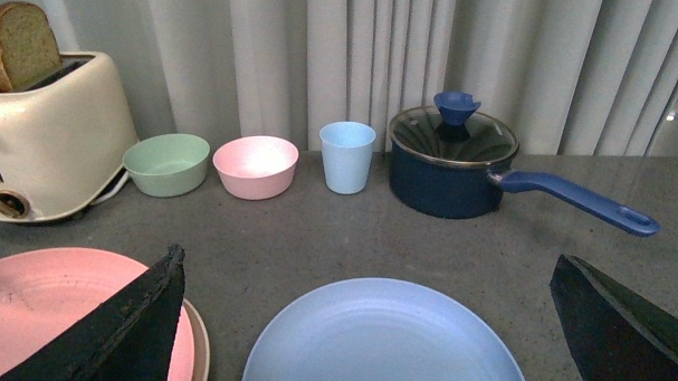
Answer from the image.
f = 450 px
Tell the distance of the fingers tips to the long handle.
~430 millimeters
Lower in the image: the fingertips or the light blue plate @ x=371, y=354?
The light blue plate @ x=371, y=354
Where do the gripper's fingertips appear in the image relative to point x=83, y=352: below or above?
Above
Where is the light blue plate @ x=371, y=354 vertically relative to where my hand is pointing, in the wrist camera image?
270 millimeters down
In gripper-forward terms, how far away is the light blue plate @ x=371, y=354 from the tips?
~181 millimeters
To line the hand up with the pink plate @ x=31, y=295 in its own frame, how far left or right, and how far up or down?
289 millimeters to the left, 243 millimeters down
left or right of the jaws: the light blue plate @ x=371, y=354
Right
